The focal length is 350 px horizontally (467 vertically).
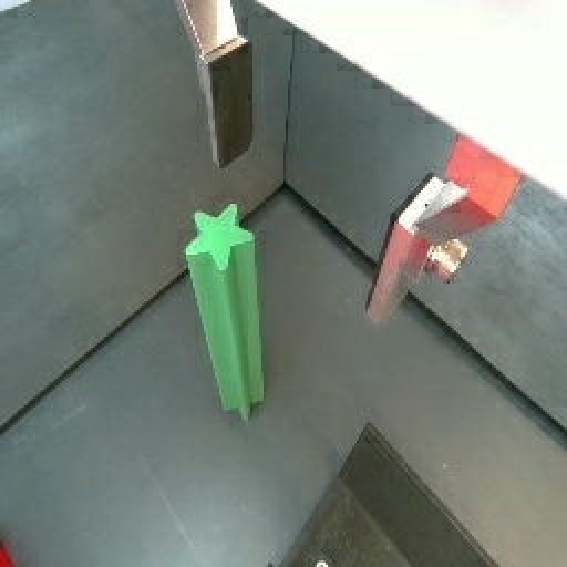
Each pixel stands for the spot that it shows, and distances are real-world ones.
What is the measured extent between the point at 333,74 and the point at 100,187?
248 millimetres

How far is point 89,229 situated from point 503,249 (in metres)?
0.361

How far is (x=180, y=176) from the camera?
13.54 inches

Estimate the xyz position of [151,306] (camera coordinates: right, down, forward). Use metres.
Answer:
(-0.123, 0.015, 0.340)

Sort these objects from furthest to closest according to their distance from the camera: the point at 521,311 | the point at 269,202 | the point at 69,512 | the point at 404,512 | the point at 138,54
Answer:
the point at 269,202
the point at 138,54
the point at 521,311
the point at 69,512
the point at 404,512

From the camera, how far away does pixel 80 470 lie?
269 mm

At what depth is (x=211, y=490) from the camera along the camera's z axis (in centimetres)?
26.3

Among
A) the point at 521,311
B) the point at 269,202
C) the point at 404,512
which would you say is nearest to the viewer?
the point at 404,512

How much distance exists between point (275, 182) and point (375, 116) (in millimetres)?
123

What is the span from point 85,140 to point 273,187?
19.5 cm

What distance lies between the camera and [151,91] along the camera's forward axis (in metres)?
0.327

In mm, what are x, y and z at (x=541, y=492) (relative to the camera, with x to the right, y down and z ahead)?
(201, 118, 262)

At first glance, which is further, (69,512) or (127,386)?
(127,386)

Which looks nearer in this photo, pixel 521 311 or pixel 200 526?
pixel 200 526

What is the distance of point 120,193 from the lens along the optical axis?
316mm

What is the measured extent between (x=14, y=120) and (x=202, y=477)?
259 millimetres

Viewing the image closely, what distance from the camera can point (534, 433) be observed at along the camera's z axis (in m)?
0.283

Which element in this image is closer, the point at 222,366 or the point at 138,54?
the point at 222,366

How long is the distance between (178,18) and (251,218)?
165 mm

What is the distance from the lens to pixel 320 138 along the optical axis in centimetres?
38.3

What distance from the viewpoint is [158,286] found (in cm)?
33.7

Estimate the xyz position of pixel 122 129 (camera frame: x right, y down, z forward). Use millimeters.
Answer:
(-141, -107, 315)

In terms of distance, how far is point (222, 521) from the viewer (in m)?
0.253
